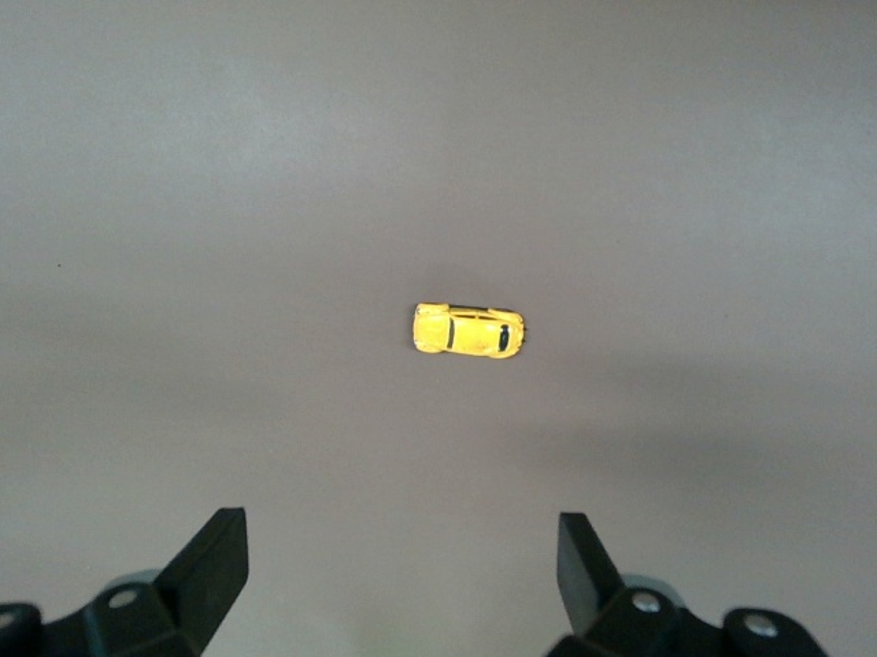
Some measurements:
Can you estimate how long the yellow beetle car is? -> 10.4 cm.
From this photo, how wide is the yellow beetle car? -> 4.7 cm.
